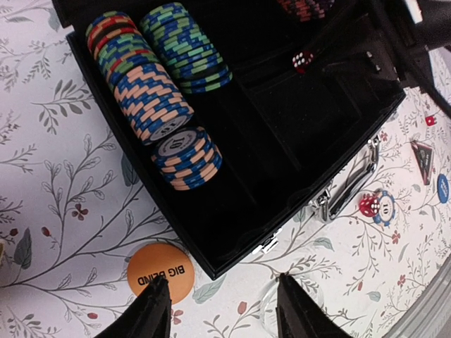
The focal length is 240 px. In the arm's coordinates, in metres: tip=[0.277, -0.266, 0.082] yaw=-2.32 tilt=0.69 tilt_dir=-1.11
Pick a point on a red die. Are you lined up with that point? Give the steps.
Red die: at (368, 205)
Spot straight below the gripper: (204, 266)
Offset right in the image ≈ 0.166 m
Offset up in the image ≈ 0.034 m
Image right, in the arm's axes = (cos(yaw), sin(yaw)) = (cos(-2.32), sin(-2.32)) = (-0.681, -0.732)
Image up, in the arm's axes = (-sin(yaw), cos(yaw)) = (0.732, -0.681)
Move = offset right × image right + offset up × image up = 0.166 × (-0.681, -0.732) + 0.034 × (0.732, -0.681) = (-0.088, -0.145) m
New position = tip + move = (0.277, -0.266) + (-0.088, -0.145) = (0.189, -0.411) m
Distance to move = √((-0.088)² + (-0.145)²) = 0.170 m
Lined up (within 0.02 m)? 0.170 ≥ 0.02, so no
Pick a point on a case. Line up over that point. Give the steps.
Case: at (270, 168)
Spot straight below the gripper: (204, 266)
Offset right in the image ≈ 0.053 m
Offset up in the image ≈ 0.065 m
Image right, in the arm's axes = (cos(yaw), sin(yaw)) = (cos(-2.32), sin(-2.32)) = (-0.681, -0.732)
Image up, in the arm's axes = (-sin(yaw), cos(yaw)) = (0.732, -0.681)
Move = offset right × image right + offset up × image up = 0.053 × (-0.681, -0.732) + 0.065 × (0.732, -0.681) = (0.011, -0.083) m
New position = tip + move = (0.277, -0.266) + (0.011, -0.083) = (0.288, -0.349) m
Distance to move = √(0.011² + (-0.083)²) = 0.084 m
Lined up already (within 0.02 m)? 0.084 ≥ 0.02, so no
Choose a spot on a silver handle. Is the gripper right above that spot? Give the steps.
Silver handle: at (326, 203)
Spot straight below the gripper: (204, 266)
Offset right in the image ≈ 0.099 m
Offset up in the image ≈ 0.037 m
Image right, in the arm's axes = (cos(yaw), sin(yaw)) = (cos(-2.32), sin(-2.32)) = (-0.681, -0.732)
Image up, in the arm's axes = (-sin(yaw), cos(yaw)) = (0.732, -0.681)
Move = offset right × image right + offset up × image up = 0.099 × (-0.681, -0.732) + 0.037 × (0.732, -0.681) = (-0.040, -0.098) m
New position = tip + move = (0.277, -0.266) + (-0.040, -0.098) = (0.237, -0.364) m
Distance to move = √((-0.040)² + (-0.098)²) = 0.106 m
Lined up (within 0.02 m)? 0.106 ≥ 0.02, so no
